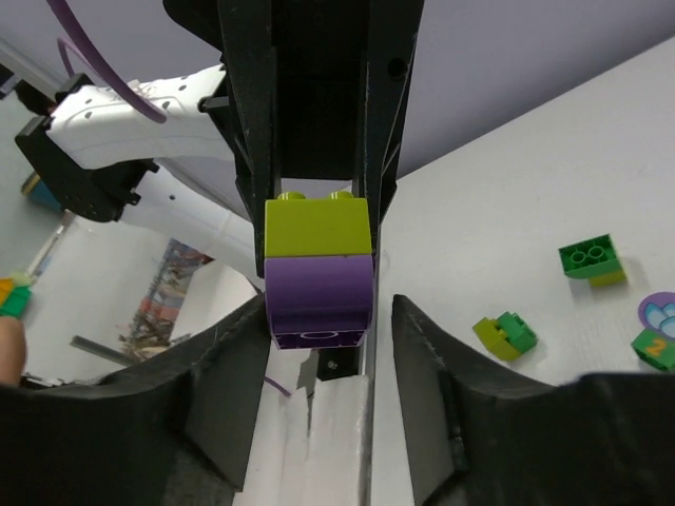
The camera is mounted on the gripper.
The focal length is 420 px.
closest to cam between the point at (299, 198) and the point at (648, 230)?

the point at (299, 198)

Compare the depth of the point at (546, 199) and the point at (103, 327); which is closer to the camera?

the point at (546, 199)

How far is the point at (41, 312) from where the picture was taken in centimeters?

191.6 cm

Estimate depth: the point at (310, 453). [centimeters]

53.5 cm

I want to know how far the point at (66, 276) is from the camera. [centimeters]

205.8 cm

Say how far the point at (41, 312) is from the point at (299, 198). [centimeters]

229.2 cm

